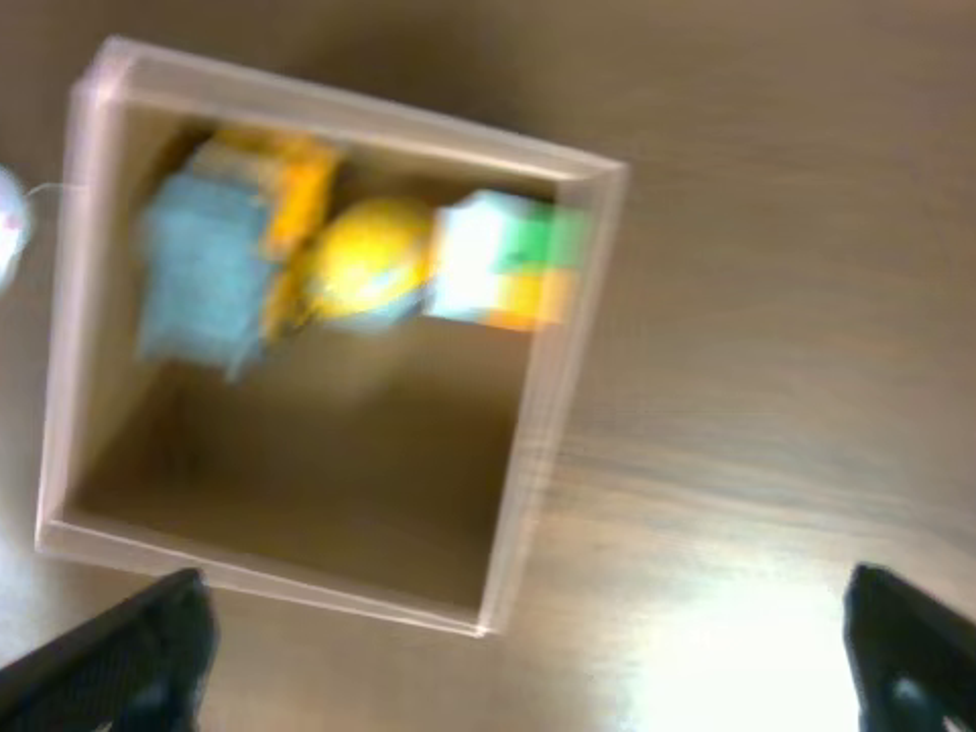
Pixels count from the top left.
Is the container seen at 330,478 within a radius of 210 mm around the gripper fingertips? No.
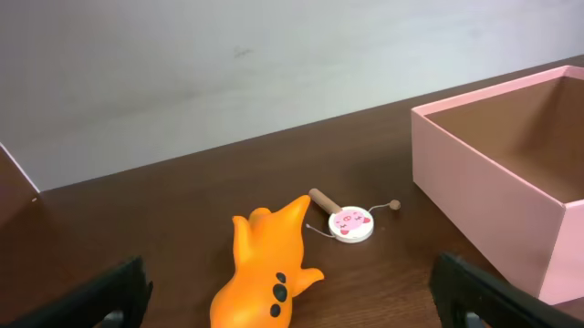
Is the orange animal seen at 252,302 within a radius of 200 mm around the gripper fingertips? Yes.
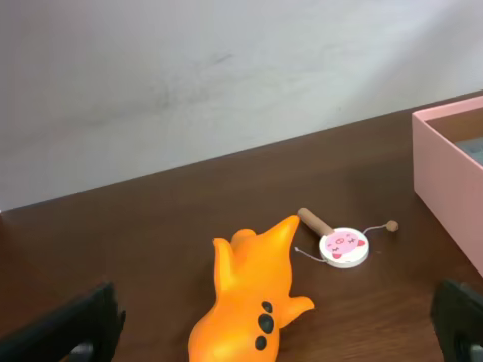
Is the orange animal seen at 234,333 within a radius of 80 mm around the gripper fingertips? No.
